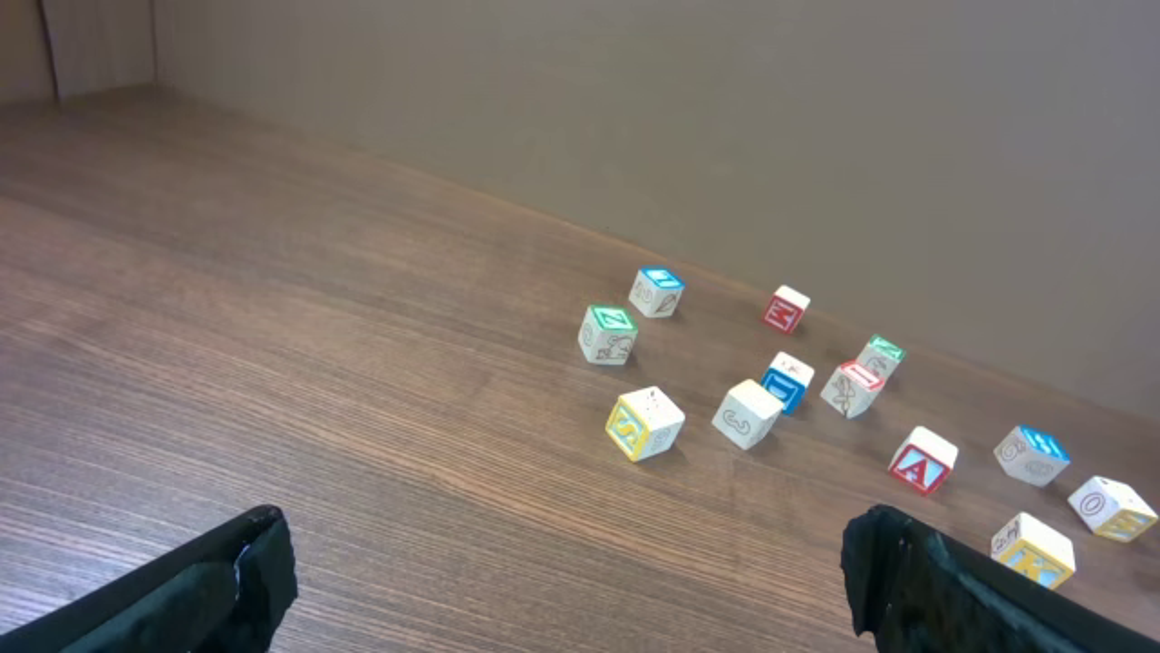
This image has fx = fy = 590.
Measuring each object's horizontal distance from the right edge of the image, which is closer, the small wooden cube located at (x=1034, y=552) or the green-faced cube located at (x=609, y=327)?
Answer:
the small wooden cube
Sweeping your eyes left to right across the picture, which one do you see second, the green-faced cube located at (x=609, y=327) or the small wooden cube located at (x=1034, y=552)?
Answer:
the small wooden cube
